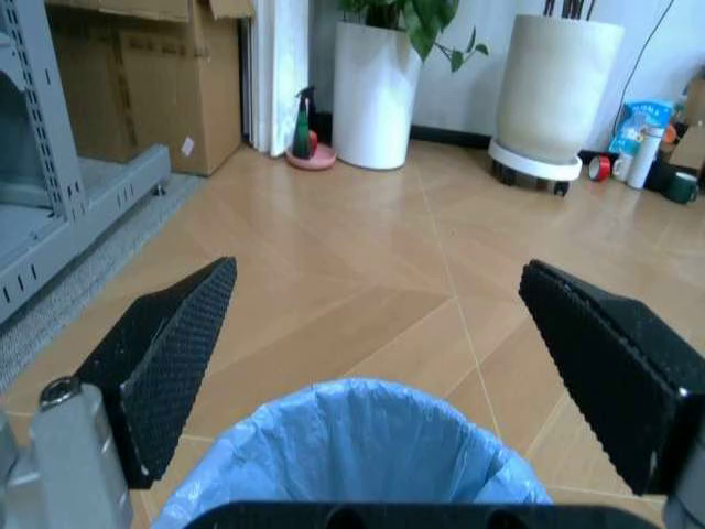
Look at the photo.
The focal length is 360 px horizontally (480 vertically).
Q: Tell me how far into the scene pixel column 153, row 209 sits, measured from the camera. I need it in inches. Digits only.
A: 41.0
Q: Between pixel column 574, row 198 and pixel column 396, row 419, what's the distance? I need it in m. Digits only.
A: 1.597
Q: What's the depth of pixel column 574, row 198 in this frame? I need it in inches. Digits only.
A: 60.8
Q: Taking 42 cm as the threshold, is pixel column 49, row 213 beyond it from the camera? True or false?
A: True.
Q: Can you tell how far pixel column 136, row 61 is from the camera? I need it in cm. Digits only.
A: 111.0
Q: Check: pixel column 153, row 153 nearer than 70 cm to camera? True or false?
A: False.
